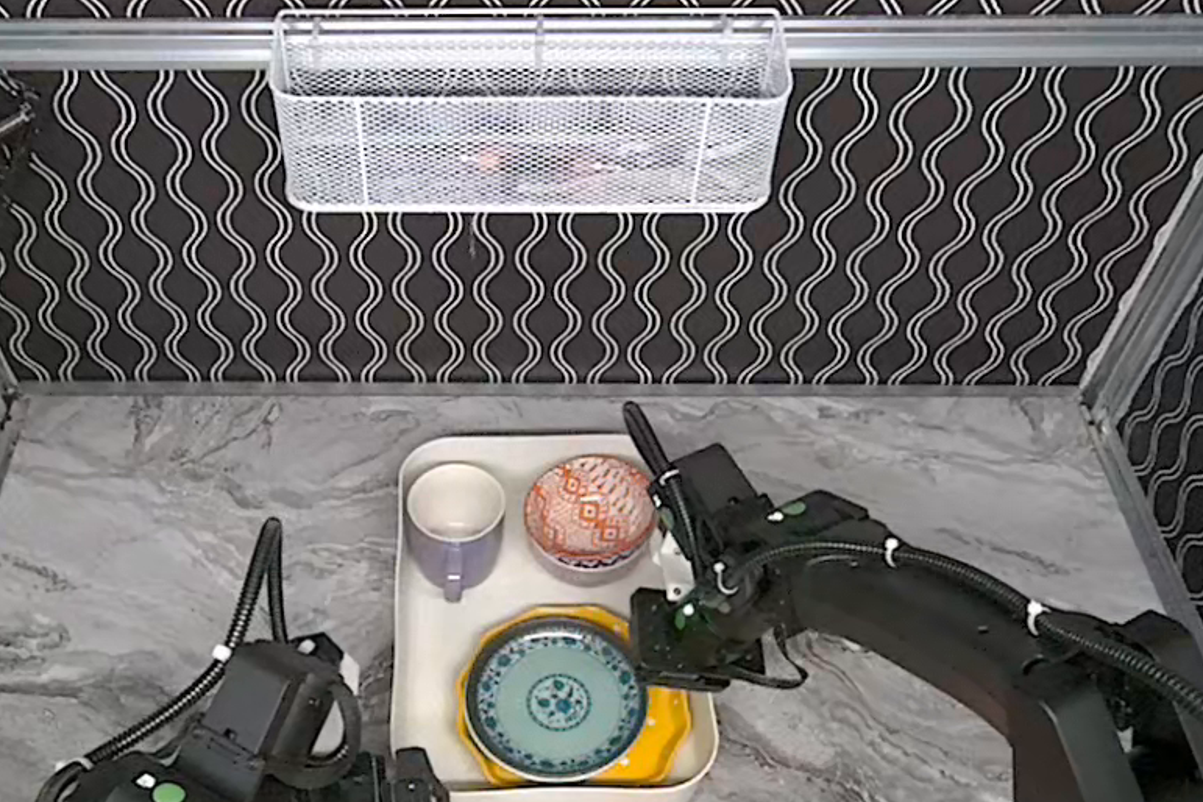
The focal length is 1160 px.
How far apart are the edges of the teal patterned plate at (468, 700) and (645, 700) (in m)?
0.15
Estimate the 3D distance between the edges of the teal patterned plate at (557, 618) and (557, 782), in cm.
14.4
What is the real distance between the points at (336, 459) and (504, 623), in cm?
26.6
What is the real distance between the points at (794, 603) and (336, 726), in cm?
44.3
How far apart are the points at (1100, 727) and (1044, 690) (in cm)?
2.8
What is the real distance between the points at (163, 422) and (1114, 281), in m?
0.97
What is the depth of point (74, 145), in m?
1.05
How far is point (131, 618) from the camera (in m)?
1.04
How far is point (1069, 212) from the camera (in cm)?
110.0
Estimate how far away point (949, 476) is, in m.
1.17
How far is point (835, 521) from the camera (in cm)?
70.2
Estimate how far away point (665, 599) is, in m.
0.88
